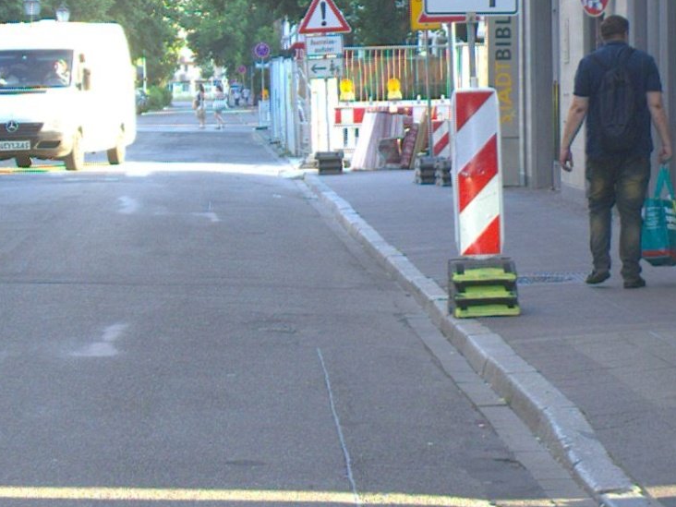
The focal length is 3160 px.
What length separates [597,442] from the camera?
13.3m

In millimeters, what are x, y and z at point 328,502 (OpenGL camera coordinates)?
(-35, -920, -11827)

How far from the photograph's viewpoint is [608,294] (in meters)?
21.4

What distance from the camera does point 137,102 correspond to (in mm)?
54248

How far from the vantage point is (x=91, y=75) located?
5192 cm

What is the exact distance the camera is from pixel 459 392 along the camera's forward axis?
52.9ft

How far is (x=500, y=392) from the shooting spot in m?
16.1

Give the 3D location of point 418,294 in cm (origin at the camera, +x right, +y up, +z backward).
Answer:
(60, -30, -2349)

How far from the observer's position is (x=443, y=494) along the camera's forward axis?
12.2 m

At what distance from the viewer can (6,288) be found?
23050 millimetres

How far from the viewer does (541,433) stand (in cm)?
1435
